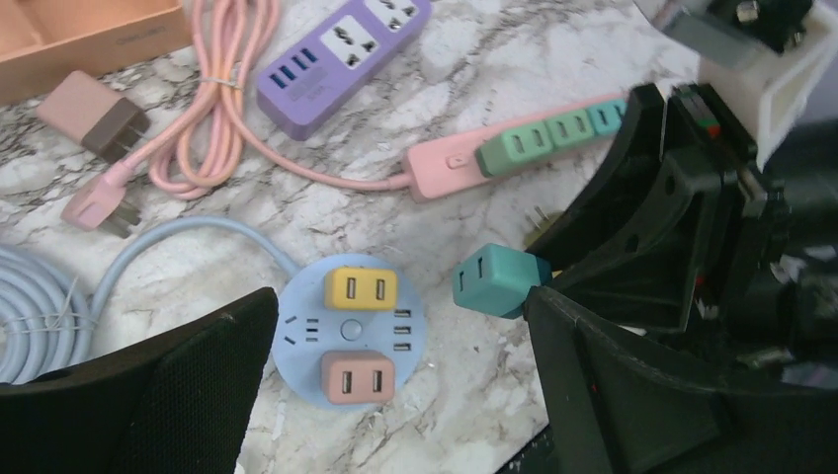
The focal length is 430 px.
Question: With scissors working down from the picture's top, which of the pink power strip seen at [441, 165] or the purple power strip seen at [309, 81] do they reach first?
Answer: The purple power strip

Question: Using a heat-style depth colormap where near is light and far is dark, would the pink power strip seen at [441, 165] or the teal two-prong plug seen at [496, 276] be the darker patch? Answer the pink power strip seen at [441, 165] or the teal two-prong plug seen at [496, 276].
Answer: The pink power strip

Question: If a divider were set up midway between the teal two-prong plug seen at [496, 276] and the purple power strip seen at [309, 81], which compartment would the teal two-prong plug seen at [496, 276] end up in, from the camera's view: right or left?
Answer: Right

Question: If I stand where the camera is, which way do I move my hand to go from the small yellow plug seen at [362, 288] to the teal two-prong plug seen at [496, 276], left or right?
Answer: Right

